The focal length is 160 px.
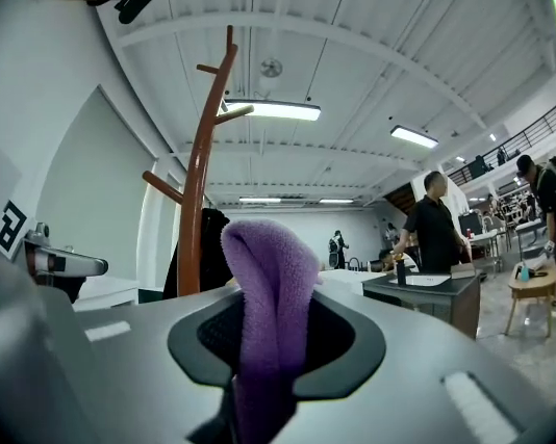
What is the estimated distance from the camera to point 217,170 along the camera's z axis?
3174 mm

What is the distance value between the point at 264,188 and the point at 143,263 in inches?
121.53

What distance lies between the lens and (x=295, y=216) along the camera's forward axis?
4.694 metres

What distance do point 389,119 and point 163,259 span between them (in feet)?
14.169

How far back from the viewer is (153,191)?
6.405 feet

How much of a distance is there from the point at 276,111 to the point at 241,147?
1.108m

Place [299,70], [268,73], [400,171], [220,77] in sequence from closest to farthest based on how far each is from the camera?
[220,77] < [268,73] < [299,70] < [400,171]

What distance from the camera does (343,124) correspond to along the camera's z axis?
6.593ft

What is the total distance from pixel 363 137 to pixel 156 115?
317.5 cm

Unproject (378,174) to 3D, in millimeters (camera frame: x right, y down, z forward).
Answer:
(2629, -1207, 3557)

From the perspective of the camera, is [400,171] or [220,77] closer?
[220,77]

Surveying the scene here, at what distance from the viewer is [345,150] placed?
2663mm

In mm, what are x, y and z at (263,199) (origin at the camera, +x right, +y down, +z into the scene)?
(-383, -620, 4208)

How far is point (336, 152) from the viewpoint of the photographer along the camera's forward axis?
263.5cm

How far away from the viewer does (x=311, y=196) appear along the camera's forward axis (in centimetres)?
449.4

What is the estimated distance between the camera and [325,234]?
182.72 inches

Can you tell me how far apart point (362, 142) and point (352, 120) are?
2.209ft

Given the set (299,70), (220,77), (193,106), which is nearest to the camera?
(220,77)

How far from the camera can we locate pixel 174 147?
2023mm

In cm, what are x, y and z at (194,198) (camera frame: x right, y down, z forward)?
(-12.4, -3.4, 21.4)

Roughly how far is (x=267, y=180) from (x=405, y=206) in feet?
14.130

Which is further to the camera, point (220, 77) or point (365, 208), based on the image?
point (365, 208)

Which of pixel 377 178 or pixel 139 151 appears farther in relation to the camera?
pixel 377 178
